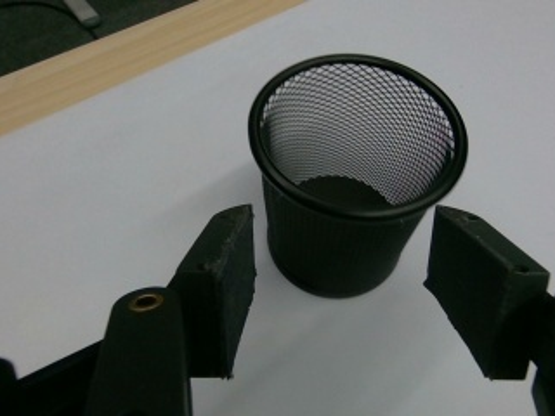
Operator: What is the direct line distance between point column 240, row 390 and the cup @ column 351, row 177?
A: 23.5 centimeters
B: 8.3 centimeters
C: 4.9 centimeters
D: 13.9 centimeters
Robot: D
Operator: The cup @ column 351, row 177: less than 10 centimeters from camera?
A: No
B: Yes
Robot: A
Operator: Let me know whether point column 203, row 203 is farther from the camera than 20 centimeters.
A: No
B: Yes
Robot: B
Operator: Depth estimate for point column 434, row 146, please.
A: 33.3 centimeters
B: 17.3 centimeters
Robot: B
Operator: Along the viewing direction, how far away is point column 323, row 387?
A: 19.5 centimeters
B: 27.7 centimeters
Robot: A
